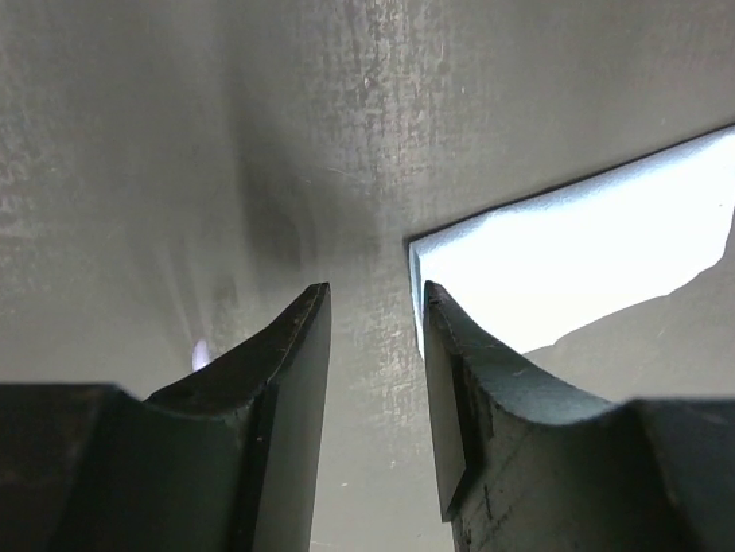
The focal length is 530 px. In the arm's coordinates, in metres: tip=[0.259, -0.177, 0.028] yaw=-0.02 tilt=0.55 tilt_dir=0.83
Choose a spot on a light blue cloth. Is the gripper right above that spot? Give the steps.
Light blue cloth: at (594, 243)
Going straight down, the gripper lands at: (355, 269)
Gap right in the picture ≈ 0.093 m
Gap up in the picture ≈ -0.009 m (measured in the arm's xy plane; from this camera angle, the point appears above the landing spot)
Picture right, in the arm's axes = (cos(yaw), sin(yaw)) = (cos(-0.02), sin(-0.02)) = (1.000, -0.020)
Picture up, in the arm's axes = (-sin(yaw), cos(yaw)) = (0.020, 1.000)
Move = gap right · picture right + gap up · picture up = 0.093 · (1.000, -0.020) + (-0.009) · (0.020, 1.000) = (0.093, -0.011) m
New position = tip + move = (0.259, -0.177) + (0.093, -0.011) = (0.352, -0.188) m
Length of the move = √(0.093² + (-0.011)²) = 0.094 m
Lined up (within 0.02 m)? 0.094 ≥ 0.02, so no
